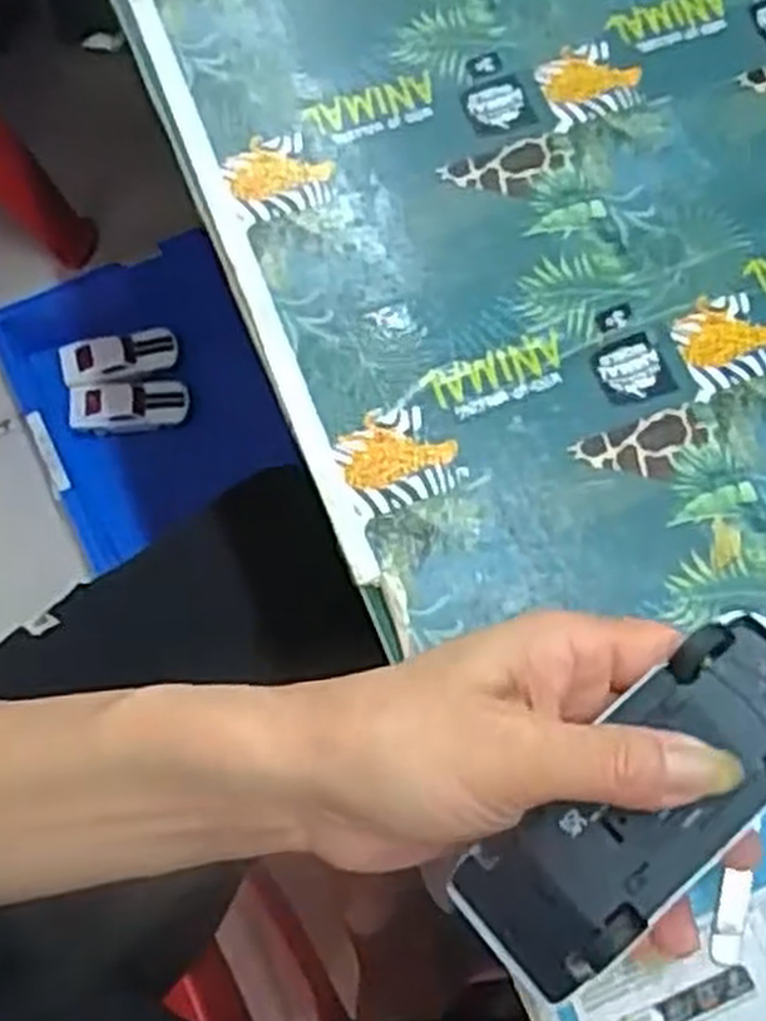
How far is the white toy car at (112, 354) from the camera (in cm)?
117.8
